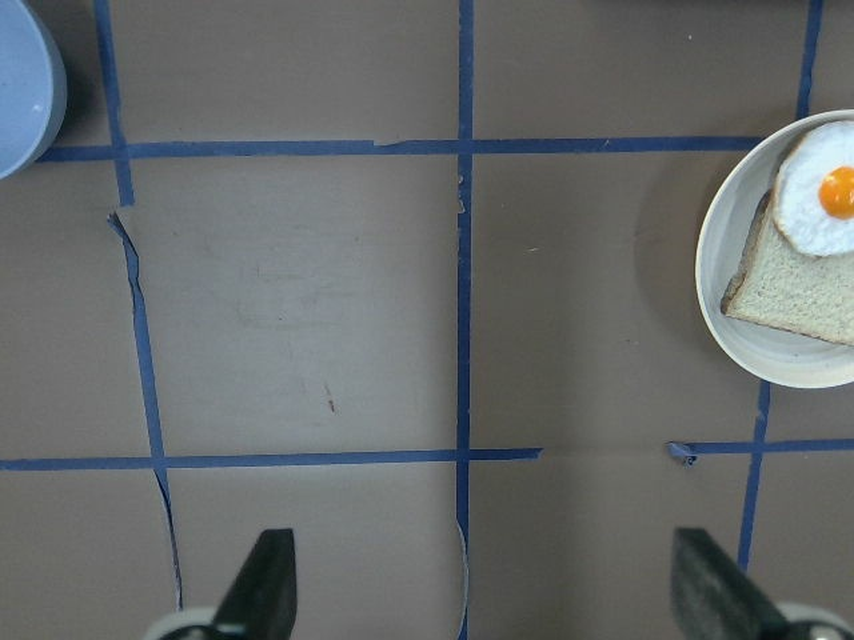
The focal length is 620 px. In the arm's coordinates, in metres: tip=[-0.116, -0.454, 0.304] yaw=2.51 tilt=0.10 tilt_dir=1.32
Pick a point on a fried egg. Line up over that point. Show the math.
Fried egg: pixel (814, 187)
Where the gripper would land: (434, 314)
Error right in the picture ≈ 0.262 m
Error up in the picture ≈ 0.086 m
Picture right, in the arm's axes = (cos(yaw), sin(yaw)) = (cos(2.51), sin(2.51)) = (-0.807, 0.590)
Picture up, in the arm's axes = (-sin(yaw), cos(yaw)) = (-0.590, -0.807)
Move = error right × picture right + error up × picture up = 0.262 × (-0.807, 0.590) + 0.086 × (-0.590, -0.807) = (-0.262, 0.085) m
New position = tip + move = (-0.116, -0.454) + (-0.262, 0.085) = (-0.378, -0.369) m
Distance to move = √((-0.262)² + 0.085²) = 0.275 m
Lined up already (within 0.02 m)? 0.275 ≥ 0.02, so no
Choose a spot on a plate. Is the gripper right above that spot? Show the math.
Plate: pixel (787, 359)
Where the gripper would land: (434, 314)
Error right in the picture ≈ 0.268 m
Error up in the picture ≈ -0.042 m
Picture right, in the arm's axes = (cos(yaw), sin(yaw)) = (cos(2.51), sin(2.51)) = (-0.807, 0.590)
Picture up, in the arm's axes = (-sin(yaw), cos(yaw)) = (-0.590, -0.807)
Move = error right × picture right + error up × picture up = 0.268 × (-0.807, 0.590) + (-0.042) × (-0.590, -0.807) = (-0.191, 0.192) m
New position = tip + move = (-0.116, -0.454) + (-0.191, 0.192) = (-0.307, -0.262) m
Distance to move = √((-0.191)² + 0.192²) = 0.271 m
Lined up (within 0.02 m)? 0.271 ≥ 0.02, so no
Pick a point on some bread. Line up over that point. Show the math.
Bread: pixel (787, 290)
Where the gripper would land: (434, 314)
Error right in the picture ≈ 0.257 m
Error up in the picture ≈ 0.013 m
Picture right, in the arm's axes = (cos(yaw), sin(yaw)) = (cos(2.51), sin(2.51)) = (-0.807, 0.590)
Picture up, in the arm's axes = (-sin(yaw), cos(yaw)) = (-0.590, -0.807)
Move = error right × picture right + error up × picture up = 0.257 × (-0.807, 0.590) + 0.013 × (-0.590, -0.807) = (-0.215, 0.141) m
New position = tip + move = (-0.116, -0.454) + (-0.215, 0.141) = (-0.331, -0.313) m
Distance to move = √((-0.215)² + 0.141²) = 0.257 m
Lined up already (within 0.02 m)? 0.257 ≥ 0.02, so no
